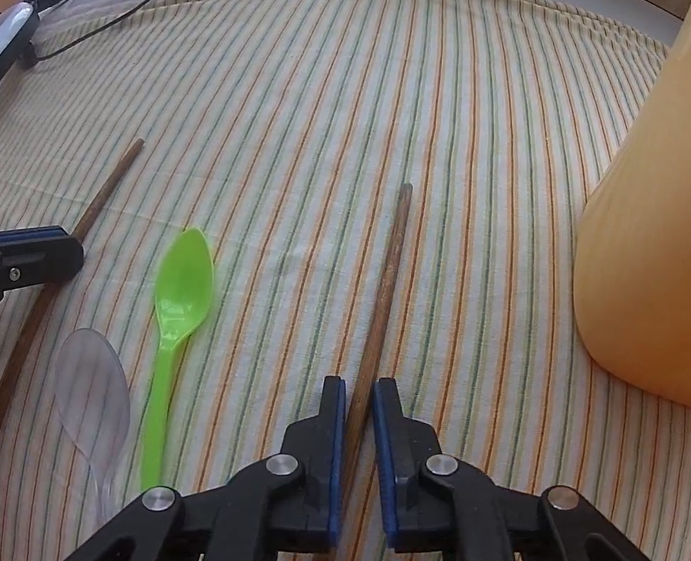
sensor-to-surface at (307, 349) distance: 5.2 inches
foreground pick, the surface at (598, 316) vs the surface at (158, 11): the surface at (598, 316)
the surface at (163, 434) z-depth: 4.7 inches
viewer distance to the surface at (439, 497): 2.8 inches
